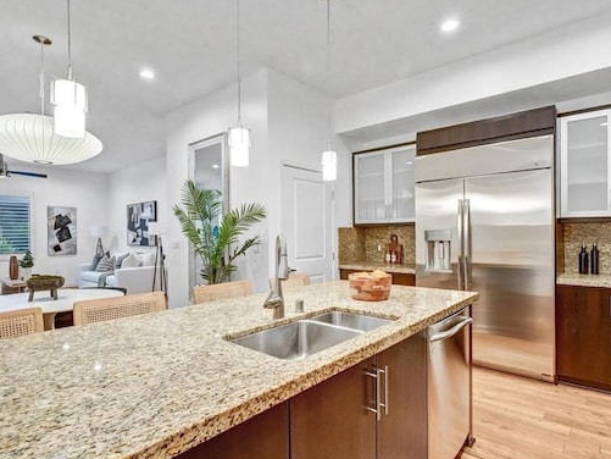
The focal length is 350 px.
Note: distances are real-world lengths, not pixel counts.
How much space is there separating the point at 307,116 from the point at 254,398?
3.53 meters

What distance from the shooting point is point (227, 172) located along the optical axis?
3945 millimetres

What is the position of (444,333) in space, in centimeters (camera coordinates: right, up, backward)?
(65, -49, -162)

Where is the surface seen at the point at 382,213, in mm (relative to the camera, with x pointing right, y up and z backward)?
(949, 201, -4288)

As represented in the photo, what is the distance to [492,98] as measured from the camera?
3.16m

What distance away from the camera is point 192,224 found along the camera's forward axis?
3.84m

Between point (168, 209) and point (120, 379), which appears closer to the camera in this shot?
point (120, 379)

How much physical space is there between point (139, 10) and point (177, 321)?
7.94 feet

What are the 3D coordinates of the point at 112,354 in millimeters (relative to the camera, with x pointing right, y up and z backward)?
(-620, -402, -1113)

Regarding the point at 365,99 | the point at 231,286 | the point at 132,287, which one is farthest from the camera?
the point at 132,287

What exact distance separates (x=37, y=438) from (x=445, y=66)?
3.87 metres

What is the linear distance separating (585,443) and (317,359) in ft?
7.01

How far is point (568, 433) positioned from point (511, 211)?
170cm

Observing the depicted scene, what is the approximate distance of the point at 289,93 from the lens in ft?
12.1

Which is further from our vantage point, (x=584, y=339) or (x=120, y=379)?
(x=584, y=339)

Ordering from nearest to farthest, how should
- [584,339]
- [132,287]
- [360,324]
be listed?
[360,324]
[584,339]
[132,287]

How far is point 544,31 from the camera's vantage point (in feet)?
9.34

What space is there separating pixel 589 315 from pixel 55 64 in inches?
207

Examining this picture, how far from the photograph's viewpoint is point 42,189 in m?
7.86

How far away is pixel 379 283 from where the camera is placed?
189 centimetres

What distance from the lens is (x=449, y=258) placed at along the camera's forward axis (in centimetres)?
342

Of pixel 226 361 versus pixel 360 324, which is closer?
pixel 226 361

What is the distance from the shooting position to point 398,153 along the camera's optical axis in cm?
416
